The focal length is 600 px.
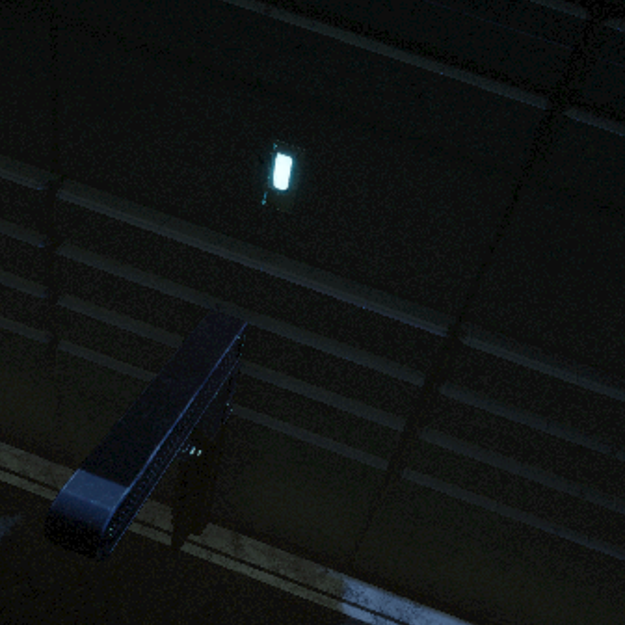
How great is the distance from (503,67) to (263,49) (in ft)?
8.68

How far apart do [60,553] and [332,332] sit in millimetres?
6338

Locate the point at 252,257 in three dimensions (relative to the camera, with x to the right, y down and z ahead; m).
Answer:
(-0.81, -0.77, 8.26)

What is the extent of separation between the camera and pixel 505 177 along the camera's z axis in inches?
265

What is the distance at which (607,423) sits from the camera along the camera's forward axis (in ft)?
25.8

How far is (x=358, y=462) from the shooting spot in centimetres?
964

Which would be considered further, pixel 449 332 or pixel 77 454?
pixel 77 454

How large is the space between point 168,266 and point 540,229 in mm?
5084

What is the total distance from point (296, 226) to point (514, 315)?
3114mm

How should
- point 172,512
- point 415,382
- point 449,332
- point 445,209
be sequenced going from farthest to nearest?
point 172,512
point 415,382
point 449,332
point 445,209

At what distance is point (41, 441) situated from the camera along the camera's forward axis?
12106 mm

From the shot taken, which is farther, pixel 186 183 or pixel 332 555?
pixel 332 555

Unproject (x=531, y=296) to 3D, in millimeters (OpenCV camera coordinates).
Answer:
(2828, -213, 7449)

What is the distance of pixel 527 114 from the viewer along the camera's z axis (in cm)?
610

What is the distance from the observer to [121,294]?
30.1ft

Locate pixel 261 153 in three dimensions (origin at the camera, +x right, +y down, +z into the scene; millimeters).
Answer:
(-625, -2023, 7508)

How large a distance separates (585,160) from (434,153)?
168cm

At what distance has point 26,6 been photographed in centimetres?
739

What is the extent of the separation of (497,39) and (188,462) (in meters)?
7.17

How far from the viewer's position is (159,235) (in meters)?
8.39

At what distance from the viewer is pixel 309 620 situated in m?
10.6

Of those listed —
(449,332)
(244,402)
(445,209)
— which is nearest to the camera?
(445,209)

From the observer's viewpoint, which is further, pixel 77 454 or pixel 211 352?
pixel 77 454
